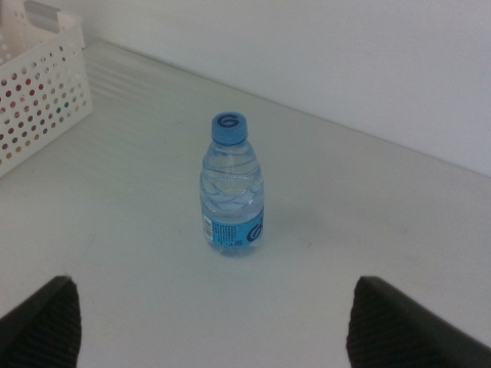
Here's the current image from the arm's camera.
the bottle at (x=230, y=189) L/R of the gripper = right
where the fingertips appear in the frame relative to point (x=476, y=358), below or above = above
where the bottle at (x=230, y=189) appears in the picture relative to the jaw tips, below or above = above
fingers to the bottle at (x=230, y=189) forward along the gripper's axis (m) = 0.308
